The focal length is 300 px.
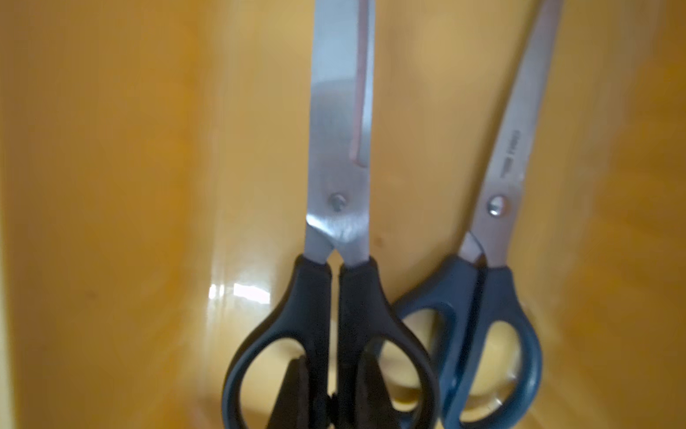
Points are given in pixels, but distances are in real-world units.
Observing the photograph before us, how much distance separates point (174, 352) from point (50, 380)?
0.049m

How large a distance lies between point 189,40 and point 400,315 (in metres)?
0.109

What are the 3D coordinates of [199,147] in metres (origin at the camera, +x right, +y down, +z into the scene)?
(-0.049, -0.021, 0.096)

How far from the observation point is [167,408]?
0.108 metres

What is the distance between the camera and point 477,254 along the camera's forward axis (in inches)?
4.30

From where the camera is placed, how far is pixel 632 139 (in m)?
0.103

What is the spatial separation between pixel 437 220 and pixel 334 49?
6.8 centimetres

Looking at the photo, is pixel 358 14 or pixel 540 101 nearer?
pixel 358 14

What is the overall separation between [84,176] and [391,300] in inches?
3.97

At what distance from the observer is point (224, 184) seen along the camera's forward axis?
10.3 cm

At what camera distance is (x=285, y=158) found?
0.103 meters

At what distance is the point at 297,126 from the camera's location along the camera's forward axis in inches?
3.97

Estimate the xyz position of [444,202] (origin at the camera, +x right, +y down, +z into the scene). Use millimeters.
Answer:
(37, -4, 112)

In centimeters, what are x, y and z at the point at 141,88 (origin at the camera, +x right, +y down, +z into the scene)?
(-4.9, -2.9, 6.8)

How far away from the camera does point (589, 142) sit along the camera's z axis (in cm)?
10.9

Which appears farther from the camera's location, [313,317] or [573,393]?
[573,393]

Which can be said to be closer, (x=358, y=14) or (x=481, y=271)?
(x=358, y=14)

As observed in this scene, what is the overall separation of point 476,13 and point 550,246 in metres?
0.083

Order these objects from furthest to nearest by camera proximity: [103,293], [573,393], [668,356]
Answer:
1. [573,393]
2. [668,356]
3. [103,293]

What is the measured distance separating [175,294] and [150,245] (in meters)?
0.025

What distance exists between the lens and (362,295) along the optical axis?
84mm

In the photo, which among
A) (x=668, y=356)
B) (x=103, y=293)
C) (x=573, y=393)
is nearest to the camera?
(x=103, y=293)

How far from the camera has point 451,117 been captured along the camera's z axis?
4.16 inches
